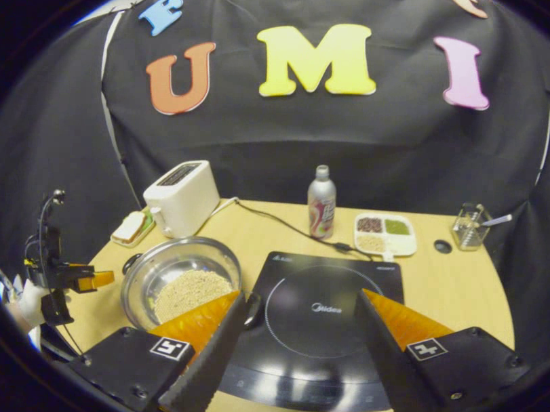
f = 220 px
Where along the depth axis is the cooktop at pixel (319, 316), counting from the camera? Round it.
It's roughly 30 cm from the lens.
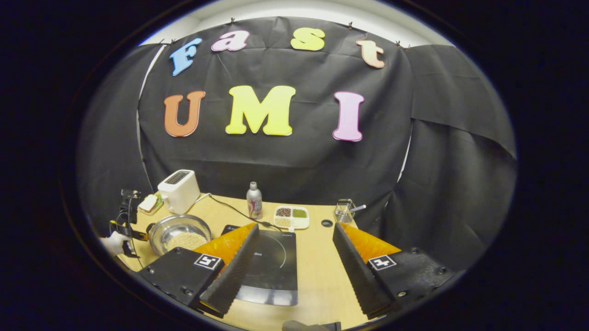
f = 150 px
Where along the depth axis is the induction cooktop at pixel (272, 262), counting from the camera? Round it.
It's roughly 36 cm from the lens.
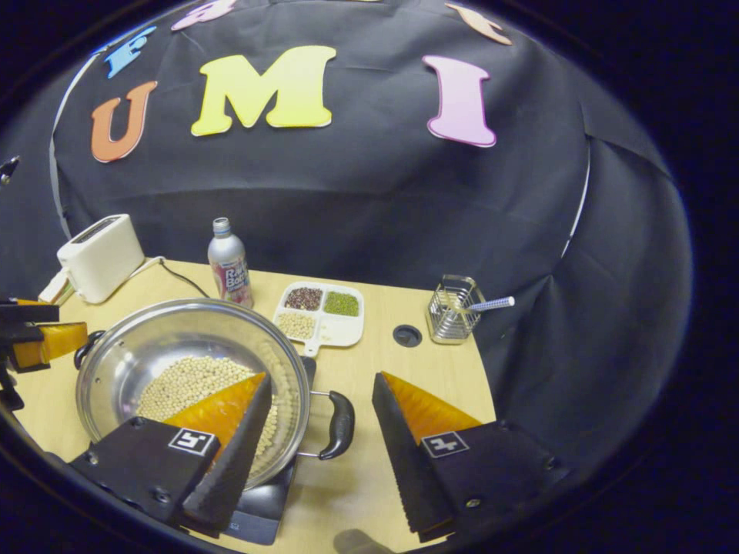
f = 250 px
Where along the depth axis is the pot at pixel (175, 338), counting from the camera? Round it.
It's roughly 23 cm from the lens.
